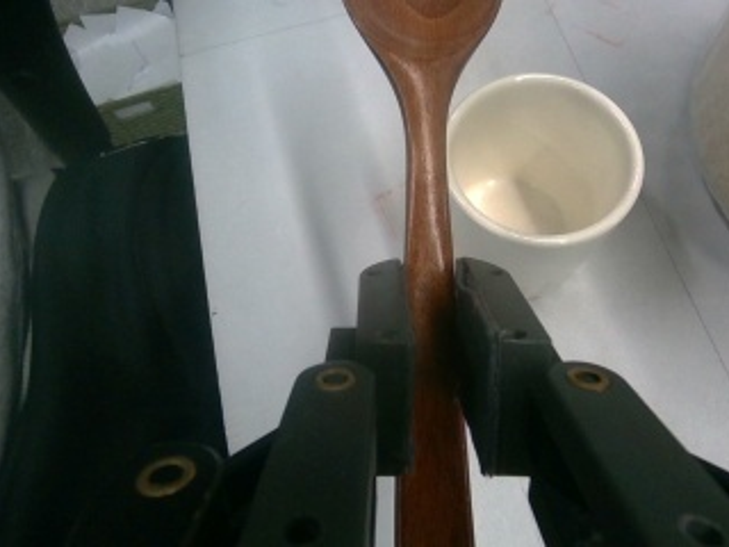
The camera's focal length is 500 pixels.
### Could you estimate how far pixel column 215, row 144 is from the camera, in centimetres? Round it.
That's 25 cm.

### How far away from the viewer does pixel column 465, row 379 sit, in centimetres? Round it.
I'd estimate 8 cm.

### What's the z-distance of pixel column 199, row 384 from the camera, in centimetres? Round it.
It's 31 cm away.

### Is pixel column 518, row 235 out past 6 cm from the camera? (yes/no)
yes

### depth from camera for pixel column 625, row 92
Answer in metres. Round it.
Roughly 0.23 m from the viewpoint.

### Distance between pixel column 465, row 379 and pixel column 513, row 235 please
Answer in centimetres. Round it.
Roughly 7 cm.

